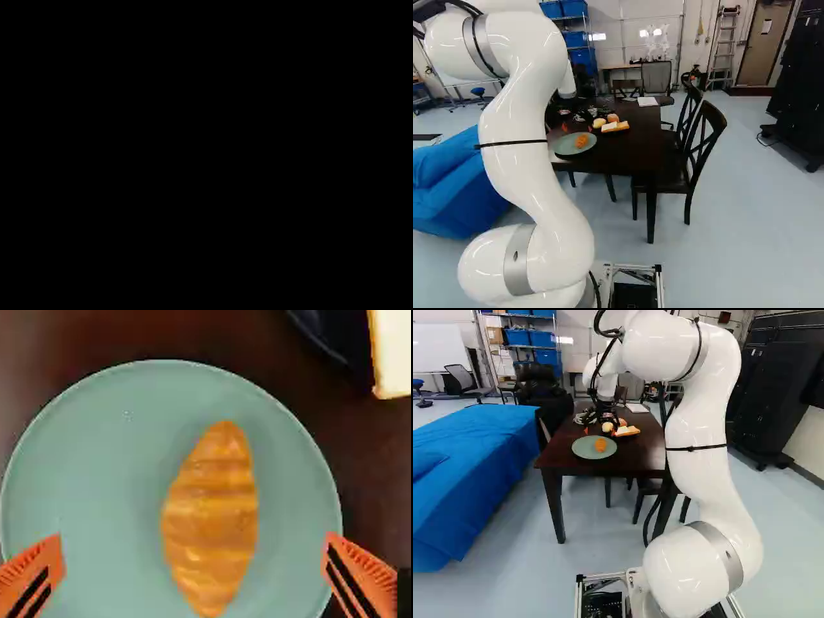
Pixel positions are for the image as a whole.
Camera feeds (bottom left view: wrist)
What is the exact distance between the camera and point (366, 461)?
0.815ft

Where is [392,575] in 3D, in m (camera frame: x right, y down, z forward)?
(0.078, 0.047, 0.141)

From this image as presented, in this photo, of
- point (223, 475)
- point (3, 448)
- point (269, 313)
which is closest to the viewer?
point (223, 475)

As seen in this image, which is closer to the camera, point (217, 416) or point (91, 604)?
point (217, 416)

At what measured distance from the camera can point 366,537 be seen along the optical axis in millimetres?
256

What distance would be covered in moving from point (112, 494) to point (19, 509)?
0.238 feet

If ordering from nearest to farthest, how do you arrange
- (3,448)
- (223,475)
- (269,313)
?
(223,475) < (269,313) < (3,448)

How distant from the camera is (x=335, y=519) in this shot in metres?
0.237

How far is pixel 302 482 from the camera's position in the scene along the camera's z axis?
0.789 ft

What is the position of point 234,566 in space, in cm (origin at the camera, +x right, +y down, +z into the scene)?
(1.9, 6.9, 22.0)

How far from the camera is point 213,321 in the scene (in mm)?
239

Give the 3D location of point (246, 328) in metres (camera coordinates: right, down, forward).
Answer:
(0.029, -0.097, 0.239)

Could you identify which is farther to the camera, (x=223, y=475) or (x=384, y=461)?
(x=384, y=461)

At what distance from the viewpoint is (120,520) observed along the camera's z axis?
0.847 feet

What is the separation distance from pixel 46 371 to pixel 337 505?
0.239 m

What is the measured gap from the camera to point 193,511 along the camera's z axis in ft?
0.700

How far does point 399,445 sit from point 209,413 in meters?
0.140

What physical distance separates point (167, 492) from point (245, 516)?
0.224 ft

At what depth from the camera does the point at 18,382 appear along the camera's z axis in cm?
25.1

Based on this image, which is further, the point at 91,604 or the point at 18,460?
the point at 91,604

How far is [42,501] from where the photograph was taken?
0.253 metres

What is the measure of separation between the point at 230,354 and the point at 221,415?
0.045 meters

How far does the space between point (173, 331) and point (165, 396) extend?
4.8 centimetres
